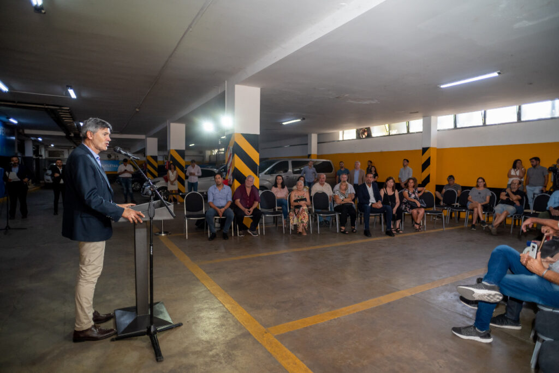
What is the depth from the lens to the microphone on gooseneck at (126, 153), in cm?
235.5
